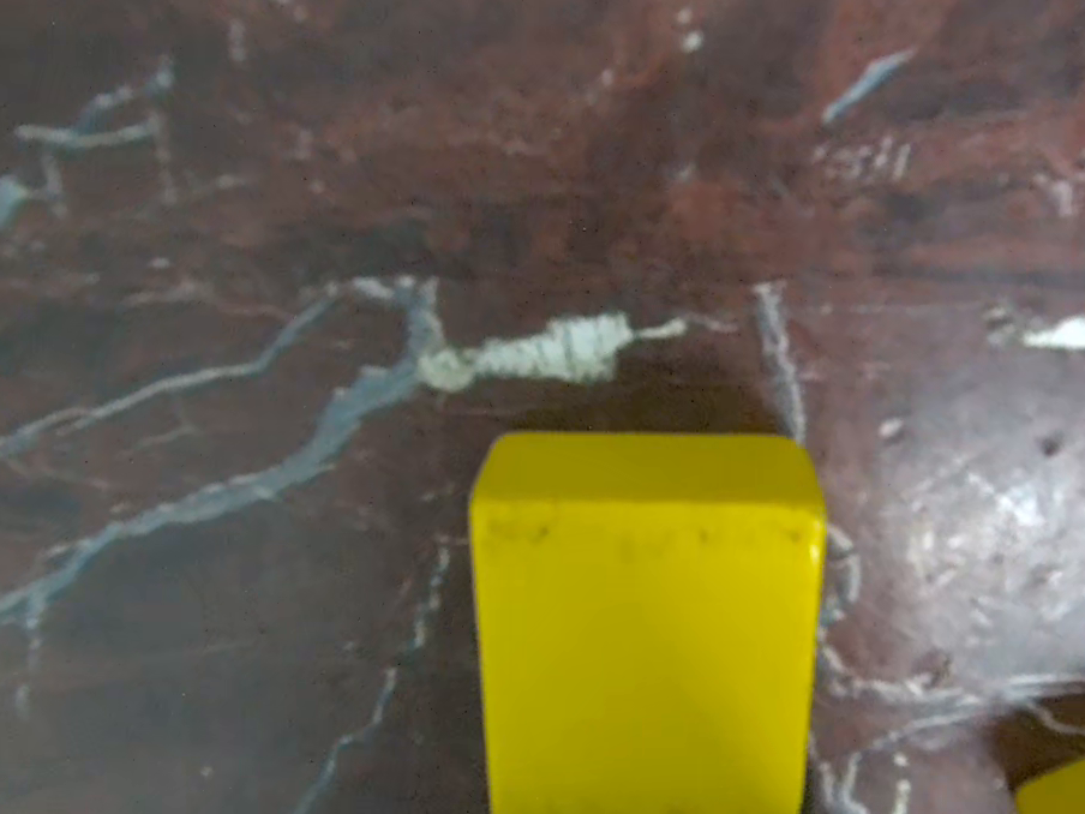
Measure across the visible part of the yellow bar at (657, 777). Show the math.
Real size ≈ 2.9 cm
Endpoints: (489, 777), (804, 777)
Size in pixels = 804 - 489 = 315 px
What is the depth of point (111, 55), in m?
0.069
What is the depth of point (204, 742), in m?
0.093
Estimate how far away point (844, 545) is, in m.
0.083
